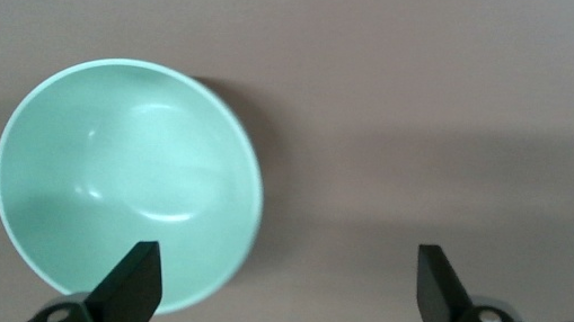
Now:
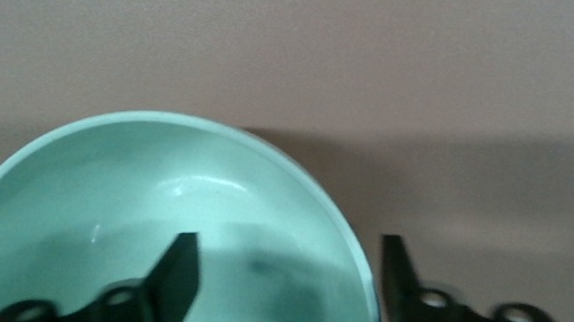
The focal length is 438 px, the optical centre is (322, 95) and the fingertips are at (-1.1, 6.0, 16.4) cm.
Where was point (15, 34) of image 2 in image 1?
[31, 6]
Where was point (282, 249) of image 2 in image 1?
[215, 158]
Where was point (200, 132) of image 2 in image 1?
[164, 75]
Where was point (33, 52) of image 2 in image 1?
[44, 19]
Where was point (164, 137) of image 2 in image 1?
[138, 75]
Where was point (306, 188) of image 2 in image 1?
[230, 126]
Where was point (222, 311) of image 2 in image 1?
[169, 195]
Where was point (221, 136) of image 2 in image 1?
[179, 81]
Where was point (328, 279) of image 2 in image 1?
[238, 183]
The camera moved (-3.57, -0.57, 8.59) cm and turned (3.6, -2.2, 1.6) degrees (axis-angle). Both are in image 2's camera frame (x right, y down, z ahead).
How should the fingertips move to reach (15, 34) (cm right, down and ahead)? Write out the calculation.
In image 1: (31, 6)
Lens distortion: small
With the camera's turn undone = (31, 6) rotated by (-3.6, 2.2, -1.6) degrees = (55, 44)
Shift in x = 55 - 15 = 40 px
Pixels from centre = 55 - 322 = -267 px
Depth = (focal length * move right - pixels from centre * move ahead) / shift = (438 * (-3.57) - (-267) * 8.59) / 40 = (-1563.66 - (-2293.53)) / 40 = 729.87 / 40 = 18.2 cm
Right of the camera ≈ -12.9 cm
Down from the camera ≈ -2.6 cm
From the fingertips = (right, down, depth) - fingertips = (-12.9, -2.6, 18.2) - (-1.1, 6.0, 16.4) = (-11.8, -8.6, 1.8) cm
Between the fingers? no
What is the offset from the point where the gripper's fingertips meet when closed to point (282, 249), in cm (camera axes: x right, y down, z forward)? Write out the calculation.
In image 1: (215, 158)
Lens distortion: small
With the camera's turn undone = (215, 158) rotated by (-3.6, 2.2, -1.6) degrees = (234, 188)
Shift in y = 188 - 249 = -61 px
Pixels from centre = 188 - 95 = 93 px
Depth = (focal length * move down - pixels from centre * move ahead) / shift = (438 * (-0.57) - 93 * 8.59) / (-61) = (-249.66 - 798.87) / (-61) = -1048.53 / (-61) = 17.2 cm
Right of the camera = (x - centre x) * depth / focal length = (282 - 322) * 17.2 / 438 = -1.6 cm
Down from the camera = (y - centre y) * depth / focal length = (249 - 95) * 17.2 / 438 = 6.0 cm
From the fingertips = (right, down, depth) - fingertips = (-1.6, 6.0, 17.2) - (-1.1, 6.0, 16.4) = (-0.5, 0.0, 0.8) cm
Between the fingers? maybe
